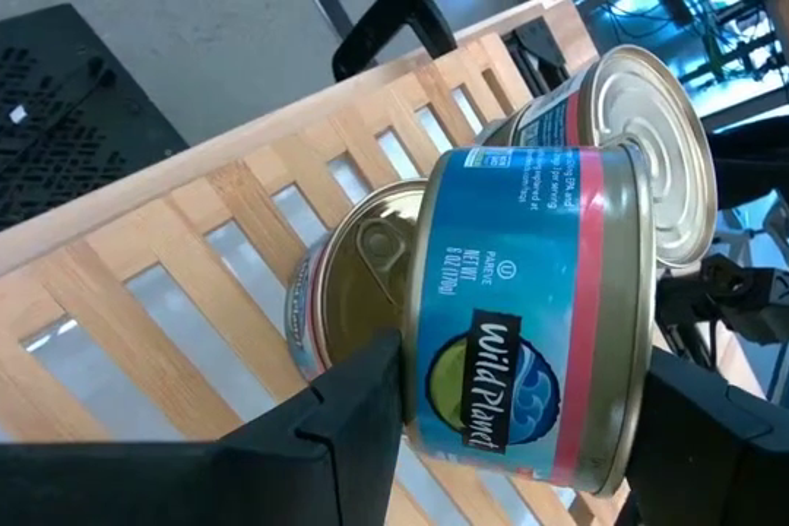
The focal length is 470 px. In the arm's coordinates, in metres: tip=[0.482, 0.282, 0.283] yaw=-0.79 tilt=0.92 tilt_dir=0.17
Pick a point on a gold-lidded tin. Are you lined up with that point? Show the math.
Gold-lidded tin: pixel (349, 271)
Where the gripper would land if lowered vertically: (499, 350)
Error right in the picture ≈ -0.021 m
Error up in the picture ≈ 0.027 m
Picture right, in the arm's axes = (cos(yaw), sin(yaw)) = (cos(-0.79), sin(-0.79)) = (0.704, -0.710)
Picture up, in the arm's axes = (-sin(yaw), cos(yaw)) = (0.710, 0.704)
Move = error right × picture right + error up × picture up = -0.021 × (0.704, -0.710) + 0.027 × (0.710, 0.704) = (0.004, 0.034) m
Goal = tip + move = (0.482, 0.282) + (0.004, 0.034) = (0.486, 0.316) m
Length of the move = √(0.004² + 0.034²) = 0.034 m
Lined up (within 0.02 m)? 0.034 ≥ 0.02, so no
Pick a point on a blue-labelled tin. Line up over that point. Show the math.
Blue-labelled tin: pixel (525, 322)
Where the gripper would land if lowered vertically: (499, 350)
Error right in the picture ≈ -0.016 m (measured parallel to the ground, though from here the point appears right of the landing spot)
Error up in the picture ≈ -0.001 m
Picture right, in the arm's axes = (cos(yaw), sin(yaw)) = (cos(-0.79), sin(-0.79)) = (0.704, -0.710)
Picture up, in the arm's axes = (-sin(yaw), cos(yaw)) = (0.710, 0.704)
Move = error right × picture right + error up × picture up = -0.016 × (0.704, -0.710) + (-0.001) × (0.710, 0.704) = (-0.012, 0.011) m
Goal = tip + move = (0.482, 0.282) + (-0.012, 0.011) = (0.470, 0.293) m
Length of the move = √((-0.012)² + 0.011²) = 0.016 m
Already lined up (within 0.02 m)? 0.016 < 0.02, so yes
